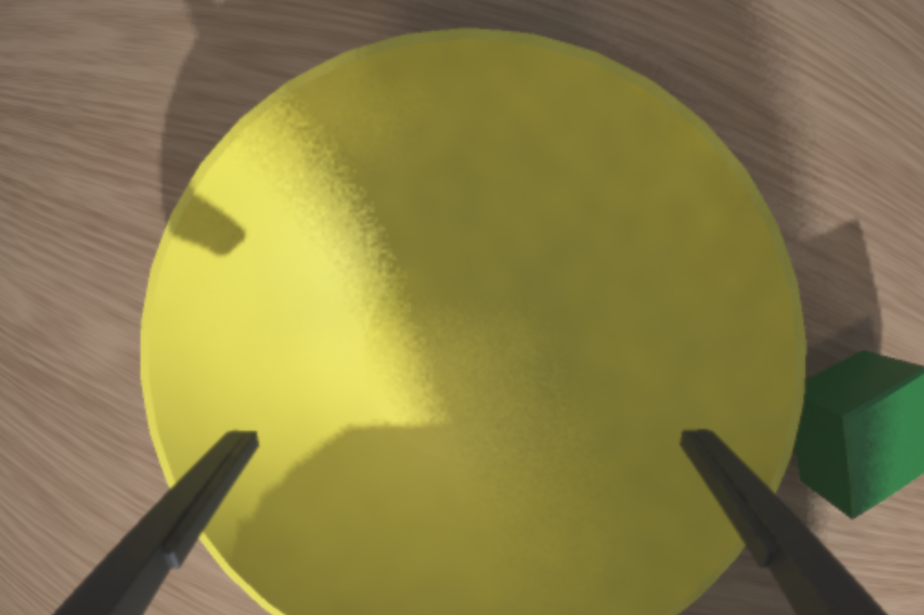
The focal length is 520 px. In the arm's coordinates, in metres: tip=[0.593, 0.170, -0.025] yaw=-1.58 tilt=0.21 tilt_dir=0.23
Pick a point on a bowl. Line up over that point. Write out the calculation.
Bowl: at (472, 342)
Going straight down, the gripper lands at: (479, 381)
Gap right in the image ≈ -0.003 m
Gap up in the image ≈ 0.013 m
Image right, in the arm's axes = (cos(yaw), sin(yaw)) = (cos(-1.58), sin(-1.58)) = (-0.009, -1.000)
Image up, in the arm's axes = (-sin(yaw), cos(yaw)) = (1.000, -0.009)
Move = gap right × image right + gap up × image up = -0.003 × (-0.009, -1.000) + 0.013 × (1.000, -0.009) = (0.013, 0.003) m
Target = tip + move = (0.593, 0.170) + (0.013, 0.003) = (0.606, 0.173) m
Length of the move = √(0.013² + 0.003²) = 0.013 m
Lined up to begin with (within 0.02 m)? 0.013 < 0.02, so yes
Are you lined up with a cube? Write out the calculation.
Cube: at (864, 431)
Going straight down, the gripper lands at: (479, 381)
Gap right in the image ≈ 0.123 m
Gap up in the image ≈ -0.012 m
Image right, in the arm's axes = (cos(yaw), sin(yaw)) = (cos(-1.58), sin(-1.58)) = (-0.009, -1.000)
Image up, in the arm's axes = (-sin(yaw), cos(yaw)) = (1.000, -0.009)
Move = gap right × image right + gap up × image up = 0.123 × (-0.009, -1.000) + (-0.012) × (1.000, -0.009) = (-0.013, -0.123) m
Target = tip + move = (0.593, 0.170) + (-0.013, -0.123) = (0.580, 0.047) m
Length of the move = √((-0.013)² + (-0.123)²) = 0.124 m
Lined up (within 0.02 m)? 0.124 ≥ 0.02, so no
